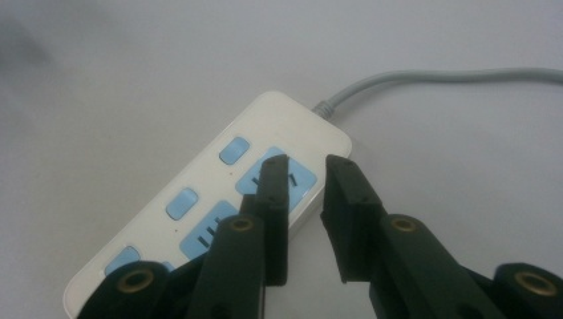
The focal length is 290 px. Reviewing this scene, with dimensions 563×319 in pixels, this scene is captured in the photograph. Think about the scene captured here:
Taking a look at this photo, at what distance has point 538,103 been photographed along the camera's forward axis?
0.210m

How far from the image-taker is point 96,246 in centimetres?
18.3

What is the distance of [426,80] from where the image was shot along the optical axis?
22.2cm

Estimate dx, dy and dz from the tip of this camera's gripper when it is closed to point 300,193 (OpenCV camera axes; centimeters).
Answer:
(0.2, 1.2, 4.7)

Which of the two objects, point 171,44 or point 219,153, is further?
point 171,44

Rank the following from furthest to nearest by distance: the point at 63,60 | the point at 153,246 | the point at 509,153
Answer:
the point at 63,60
the point at 509,153
the point at 153,246

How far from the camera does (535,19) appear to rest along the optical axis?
244 mm

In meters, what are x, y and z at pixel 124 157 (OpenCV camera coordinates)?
(-0.115, -0.001, 0.210)

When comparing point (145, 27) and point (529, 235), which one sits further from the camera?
point (145, 27)

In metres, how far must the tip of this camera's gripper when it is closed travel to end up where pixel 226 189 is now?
0.065

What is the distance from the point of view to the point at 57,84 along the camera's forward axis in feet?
0.802

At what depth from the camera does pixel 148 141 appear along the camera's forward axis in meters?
0.215

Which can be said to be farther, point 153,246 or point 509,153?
point 509,153

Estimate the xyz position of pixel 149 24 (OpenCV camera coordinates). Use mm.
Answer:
(-124, -127, 270)

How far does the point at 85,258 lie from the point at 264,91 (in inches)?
6.59

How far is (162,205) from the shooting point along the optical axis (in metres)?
0.161

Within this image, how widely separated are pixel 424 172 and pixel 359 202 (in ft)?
0.453

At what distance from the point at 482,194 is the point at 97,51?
32.7cm

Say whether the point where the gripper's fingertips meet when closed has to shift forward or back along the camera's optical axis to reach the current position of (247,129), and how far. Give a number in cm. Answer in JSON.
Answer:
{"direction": "forward", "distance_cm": 6.8}

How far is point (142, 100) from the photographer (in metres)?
0.232

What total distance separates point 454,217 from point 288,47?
18.0 cm

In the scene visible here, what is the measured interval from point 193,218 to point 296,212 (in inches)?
2.22

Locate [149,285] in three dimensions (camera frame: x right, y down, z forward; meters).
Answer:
(-0.026, 0.025, 0.057)

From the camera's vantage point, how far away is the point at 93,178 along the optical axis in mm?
204

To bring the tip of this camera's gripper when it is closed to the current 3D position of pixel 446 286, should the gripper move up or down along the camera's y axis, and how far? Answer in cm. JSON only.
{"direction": "down", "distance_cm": 1.7}

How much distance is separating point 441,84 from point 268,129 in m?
0.143

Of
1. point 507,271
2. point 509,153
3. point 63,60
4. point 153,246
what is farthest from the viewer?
point 63,60
